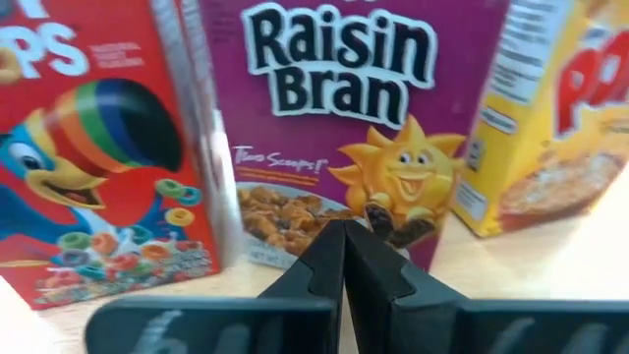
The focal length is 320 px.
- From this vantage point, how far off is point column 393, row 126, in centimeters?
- 9.0 cm
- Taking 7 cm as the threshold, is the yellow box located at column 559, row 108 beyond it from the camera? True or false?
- true
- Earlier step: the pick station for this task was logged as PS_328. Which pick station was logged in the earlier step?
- PS_328
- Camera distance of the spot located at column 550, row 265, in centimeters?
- 13.6 cm
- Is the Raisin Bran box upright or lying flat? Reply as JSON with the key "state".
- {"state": "upright"}
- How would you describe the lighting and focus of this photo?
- The scene is brightly lit, with washed-out areas and a somewhat soft, blurry focus.
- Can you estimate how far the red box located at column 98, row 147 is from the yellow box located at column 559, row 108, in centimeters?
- 15.3 cm
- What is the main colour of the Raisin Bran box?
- Purple
